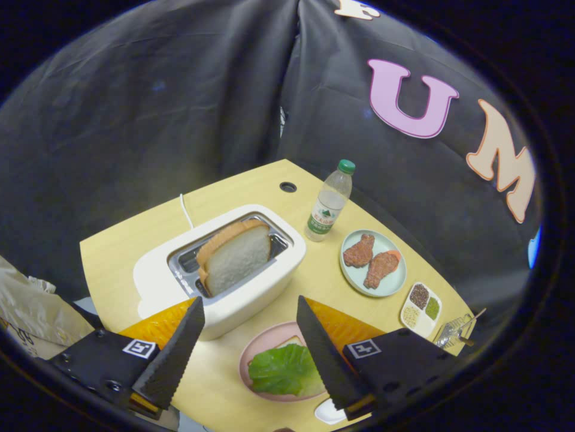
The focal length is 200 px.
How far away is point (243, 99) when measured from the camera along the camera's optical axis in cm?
60.9

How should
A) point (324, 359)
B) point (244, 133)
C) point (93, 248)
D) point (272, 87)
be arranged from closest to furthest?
1. point (324, 359)
2. point (93, 248)
3. point (272, 87)
4. point (244, 133)

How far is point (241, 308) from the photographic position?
181 mm

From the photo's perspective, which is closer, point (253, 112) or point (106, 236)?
point (106, 236)

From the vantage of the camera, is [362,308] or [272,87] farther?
[272,87]

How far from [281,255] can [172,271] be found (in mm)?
127

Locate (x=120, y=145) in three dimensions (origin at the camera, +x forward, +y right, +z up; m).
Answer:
(0.431, -0.538, 0.283)

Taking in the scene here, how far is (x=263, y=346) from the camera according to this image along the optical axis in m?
0.254

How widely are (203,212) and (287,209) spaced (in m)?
0.229

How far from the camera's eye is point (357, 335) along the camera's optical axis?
82mm

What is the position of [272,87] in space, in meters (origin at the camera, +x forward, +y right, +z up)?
(0.604, -0.034, 0.573)

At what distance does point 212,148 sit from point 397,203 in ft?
2.366

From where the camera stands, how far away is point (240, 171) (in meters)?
0.846

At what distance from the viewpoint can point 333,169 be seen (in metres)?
0.733

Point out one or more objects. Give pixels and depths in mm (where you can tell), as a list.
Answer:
- table (121,264): 301 mm
- light blue plate (391,285): 411 mm
- white toaster (253,288): 193 mm
- pink plate (256,348): 248 mm
- white cord (185,210)
- leafy greens (283,369)

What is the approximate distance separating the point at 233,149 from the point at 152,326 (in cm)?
80.4

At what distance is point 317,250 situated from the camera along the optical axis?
0.464 metres

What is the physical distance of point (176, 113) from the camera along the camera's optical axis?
50.2 cm
